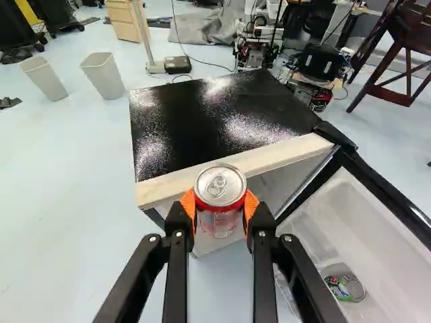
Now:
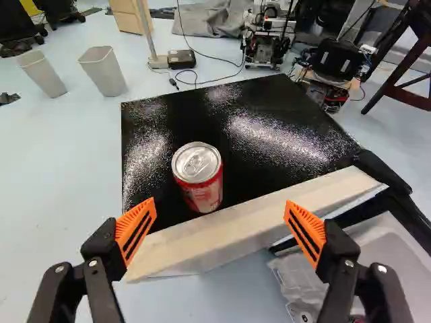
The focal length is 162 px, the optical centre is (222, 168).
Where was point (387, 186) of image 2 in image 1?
[339, 146]
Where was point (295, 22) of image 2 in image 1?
[283, 29]
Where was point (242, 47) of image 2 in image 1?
[235, 53]
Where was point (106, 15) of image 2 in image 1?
[104, 24]
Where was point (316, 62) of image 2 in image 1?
[301, 64]
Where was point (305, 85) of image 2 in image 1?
[293, 87]
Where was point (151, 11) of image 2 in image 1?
[148, 20]
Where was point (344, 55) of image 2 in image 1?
[326, 57]
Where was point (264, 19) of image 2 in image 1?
[254, 27]
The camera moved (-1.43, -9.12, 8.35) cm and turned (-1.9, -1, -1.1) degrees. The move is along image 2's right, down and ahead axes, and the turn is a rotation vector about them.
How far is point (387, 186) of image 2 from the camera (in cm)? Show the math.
Same point in image 1: (339, 146)
Lens distortion: small
Without the rotation = (339, 146) rotated by (1.9, 1, 1.1) degrees = (344, 143)
Parallax in x = 344 - 387 = -43 px
Pixels from centre = 344 - 222 = 122 px
Depth = (focal length · move right - pixels from centre · move ahead) / parallax = (162 · (-1.43) - 122 · 8.35) / (-43) = (-231.66 - 1018.7) / (-43) = -1250.36 / (-43) = 29.1 cm
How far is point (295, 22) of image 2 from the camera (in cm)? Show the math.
Same point in image 1: (283, 29)
Lens distortion: small
Without the rotation = (283, 29) rotated by (1.9, 1, 1.1) degrees = (291, 20)
Parallax in x = 291 - 295 = -4 px, too small to triangulate
Depth ≈ 174.0 cm
